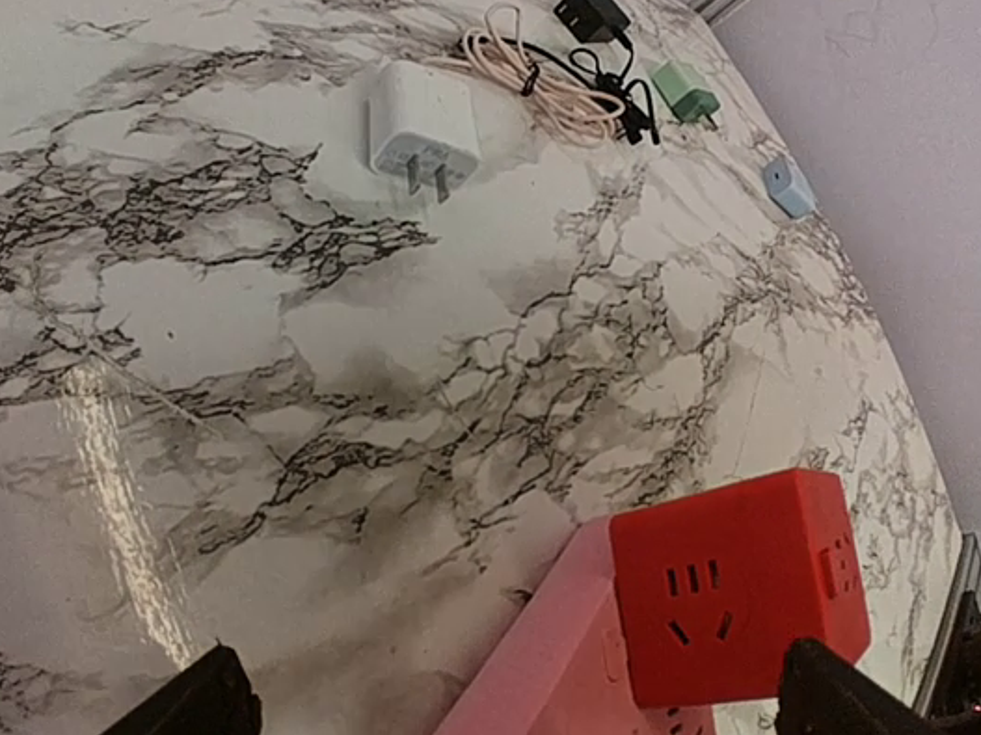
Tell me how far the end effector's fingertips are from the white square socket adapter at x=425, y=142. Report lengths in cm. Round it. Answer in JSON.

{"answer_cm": 19}

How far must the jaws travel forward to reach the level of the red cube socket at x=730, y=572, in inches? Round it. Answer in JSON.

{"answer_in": 2}

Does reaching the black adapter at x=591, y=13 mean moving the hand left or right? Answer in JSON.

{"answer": "right"}

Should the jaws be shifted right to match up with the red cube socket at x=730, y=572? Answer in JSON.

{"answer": true}

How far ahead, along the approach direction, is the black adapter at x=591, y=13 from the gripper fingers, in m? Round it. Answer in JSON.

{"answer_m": 0.39}

